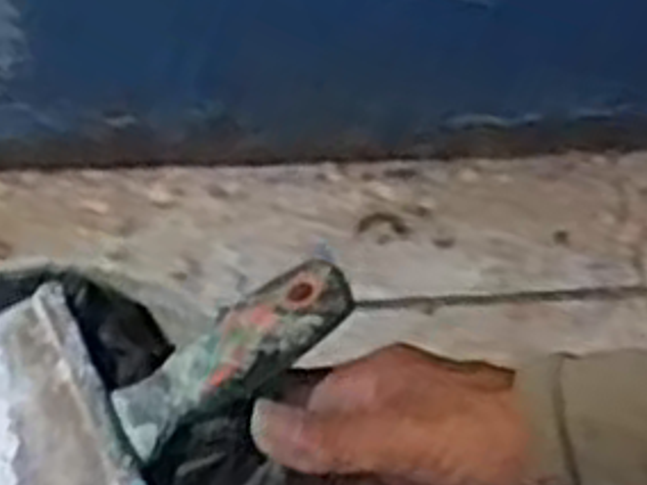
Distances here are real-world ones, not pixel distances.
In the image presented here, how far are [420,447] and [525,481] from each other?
3.8 centimetres

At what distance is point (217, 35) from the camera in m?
0.691

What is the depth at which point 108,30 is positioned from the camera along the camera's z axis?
2.237ft

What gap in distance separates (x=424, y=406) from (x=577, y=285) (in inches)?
8.09

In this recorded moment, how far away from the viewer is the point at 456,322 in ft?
2.436

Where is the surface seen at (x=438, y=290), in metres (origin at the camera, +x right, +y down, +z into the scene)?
(0.054, 0.023, 0.747)

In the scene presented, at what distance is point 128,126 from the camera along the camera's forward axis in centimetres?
73.6

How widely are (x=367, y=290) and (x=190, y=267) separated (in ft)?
0.278

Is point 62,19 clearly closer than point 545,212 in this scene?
Yes

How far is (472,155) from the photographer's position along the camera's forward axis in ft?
2.556

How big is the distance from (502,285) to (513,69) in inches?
4.02

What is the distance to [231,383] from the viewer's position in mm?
582

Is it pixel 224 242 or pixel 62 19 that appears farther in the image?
pixel 224 242

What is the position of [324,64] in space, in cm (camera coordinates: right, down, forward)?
(0.0, -8.0, 71.2)

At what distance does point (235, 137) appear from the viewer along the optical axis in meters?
0.749

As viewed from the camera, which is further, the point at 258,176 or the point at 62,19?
the point at 258,176

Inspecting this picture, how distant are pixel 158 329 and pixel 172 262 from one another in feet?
0.279

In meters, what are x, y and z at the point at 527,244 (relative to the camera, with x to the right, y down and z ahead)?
(0.097, 0.001, 0.761)

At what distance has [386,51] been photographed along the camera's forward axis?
707 mm

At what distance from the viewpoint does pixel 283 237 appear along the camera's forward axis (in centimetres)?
75.4

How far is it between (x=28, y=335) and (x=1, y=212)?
0.511 feet
